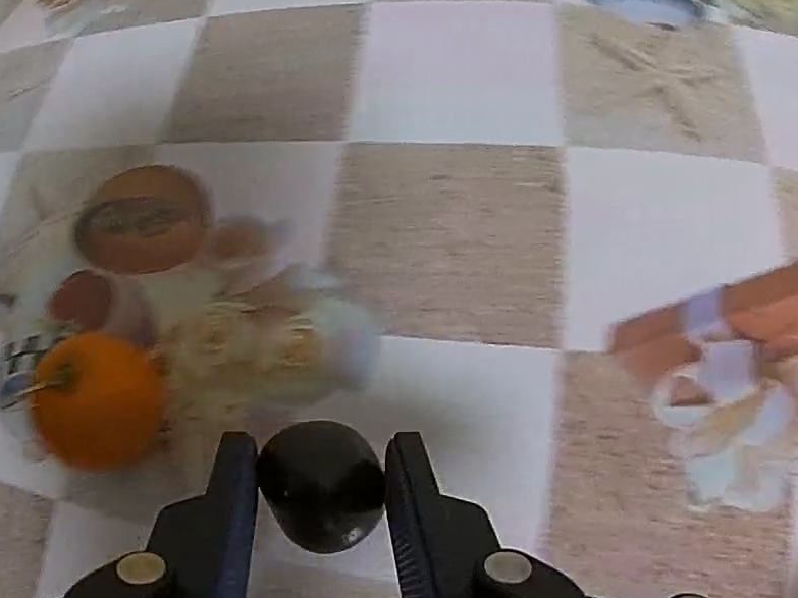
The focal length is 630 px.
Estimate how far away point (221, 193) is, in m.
0.193
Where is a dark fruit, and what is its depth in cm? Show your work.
Pixel: (319, 475)
Endpoints: (272, 513), (374, 455)
Apparent size = sqrt((374 - 272)^2 + (513 - 455)^2) = 117 px
Actual size: about 2.3 cm
Distance = focal length * actual size / apparent size = 630 * 2.3 / 117 = 12.4 cm
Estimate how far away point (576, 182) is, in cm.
16.3
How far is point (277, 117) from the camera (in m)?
0.199
